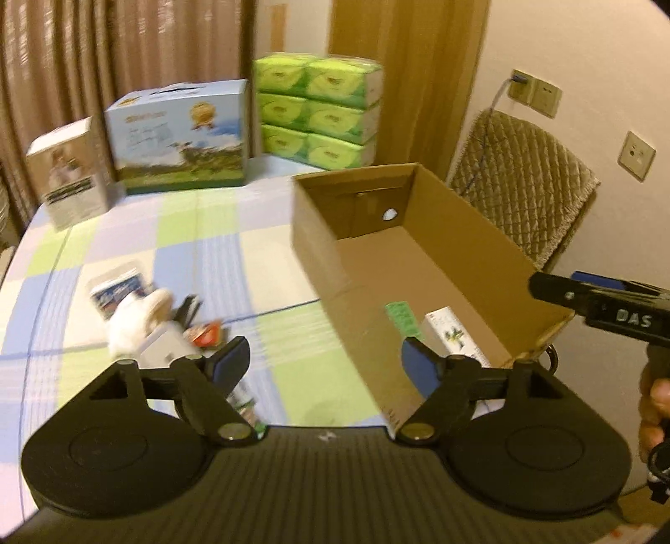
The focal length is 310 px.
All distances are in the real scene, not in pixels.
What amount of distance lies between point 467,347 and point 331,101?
0.51m

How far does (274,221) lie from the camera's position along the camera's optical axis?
54.6 cm

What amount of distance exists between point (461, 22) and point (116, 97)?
1398 millimetres

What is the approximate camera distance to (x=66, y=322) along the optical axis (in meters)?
0.34

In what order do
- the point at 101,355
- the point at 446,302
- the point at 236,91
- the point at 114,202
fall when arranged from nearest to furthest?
the point at 101,355 → the point at 446,302 → the point at 236,91 → the point at 114,202

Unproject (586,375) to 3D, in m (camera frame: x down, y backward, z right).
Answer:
(0.313, -0.632, 0.749)

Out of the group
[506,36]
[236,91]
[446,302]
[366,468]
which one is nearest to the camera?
[366,468]

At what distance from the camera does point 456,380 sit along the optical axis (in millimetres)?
85

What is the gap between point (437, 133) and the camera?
896 millimetres

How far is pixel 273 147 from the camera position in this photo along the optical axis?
0.71 metres

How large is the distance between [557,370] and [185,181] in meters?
1.12

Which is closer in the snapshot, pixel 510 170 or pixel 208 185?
pixel 208 185

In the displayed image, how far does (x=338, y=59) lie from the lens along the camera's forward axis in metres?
0.54

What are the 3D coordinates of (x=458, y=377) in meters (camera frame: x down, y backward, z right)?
(0.034, -0.087, 0.040)

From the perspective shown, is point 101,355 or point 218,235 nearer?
point 101,355

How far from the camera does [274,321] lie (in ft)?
1.31

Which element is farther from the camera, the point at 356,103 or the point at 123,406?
the point at 356,103

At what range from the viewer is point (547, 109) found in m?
0.60

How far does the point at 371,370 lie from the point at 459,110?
90.0 cm

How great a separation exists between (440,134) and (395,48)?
1.146 feet

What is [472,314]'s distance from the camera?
1.409ft

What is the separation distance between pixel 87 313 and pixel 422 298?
502 millimetres

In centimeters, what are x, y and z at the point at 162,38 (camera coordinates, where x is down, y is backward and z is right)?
(-96.5, -92.1, -69.5)
